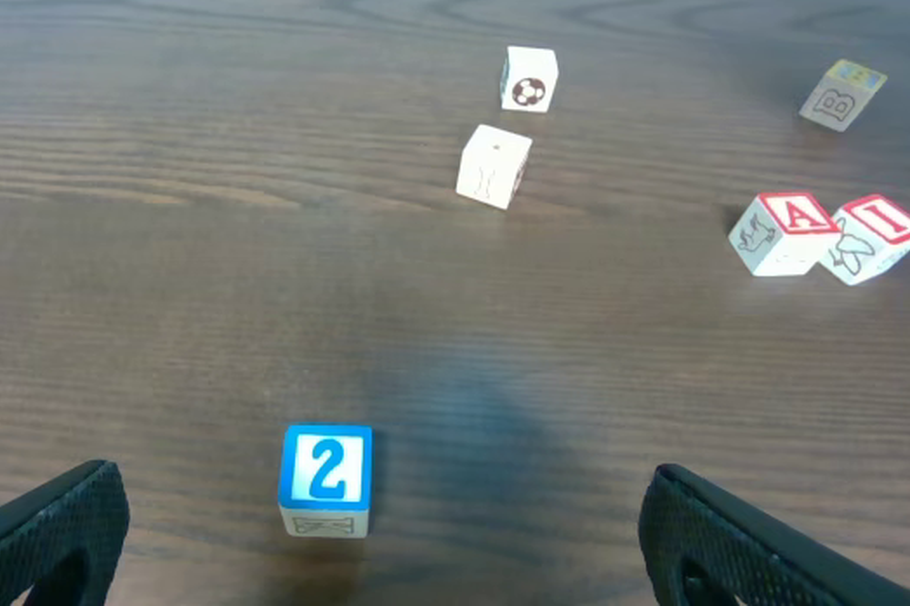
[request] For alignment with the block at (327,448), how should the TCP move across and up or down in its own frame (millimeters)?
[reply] It's 17mm to the left and 59mm down.
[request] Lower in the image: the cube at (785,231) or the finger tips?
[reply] In the image, the finger tips appear lower than the cube at (785,231).
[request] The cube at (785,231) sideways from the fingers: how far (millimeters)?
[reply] 195mm to the right.
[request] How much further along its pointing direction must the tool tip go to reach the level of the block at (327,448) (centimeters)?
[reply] The block at (327,448) is 7.7cm ahead.
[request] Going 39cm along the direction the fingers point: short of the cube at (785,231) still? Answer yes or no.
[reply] No
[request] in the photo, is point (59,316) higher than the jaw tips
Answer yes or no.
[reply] Yes.
